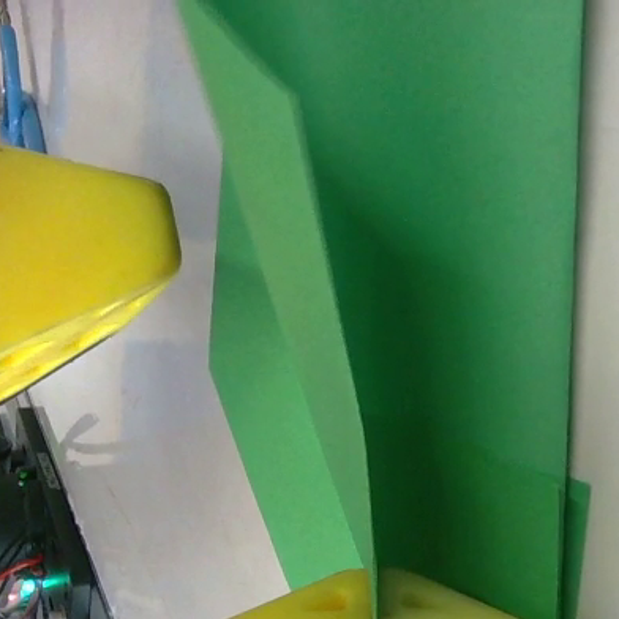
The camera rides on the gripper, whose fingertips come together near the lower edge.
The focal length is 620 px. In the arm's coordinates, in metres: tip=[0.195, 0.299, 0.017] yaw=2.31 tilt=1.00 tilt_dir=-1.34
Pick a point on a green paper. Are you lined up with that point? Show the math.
Green paper: at (436, 117)
Where the gripper would land, going straight down: (423, 587)
Error right in the picture ≈ 0.009 m
Error up in the picture ≈ 0.070 m
Picture right, in the arm's axes = (cos(yaw), sin(yaw)) = (cos(2.31), sin(2.31)) = (-0.674, 0.739)
Picture up, in the arm's axes = (-sin(yaw), cos(yaw)) = (-0.739, -0.674)
Move = error right × picture right + error up × picture up = 0.009 × (-0.674, 0.739) + 0.070 × (-0.739, -0.674) = (-0.058, -0.041) m
Target = tip + move = (0.195, 0.299) + (-0.058, -0.041) = (0.137, 0.258) m
Distance to move = √((-0.058)² + (-0.041)²) = 0.071 m
Lined up (within 0.02 m)? 0.071 ≥ 0.02, so no
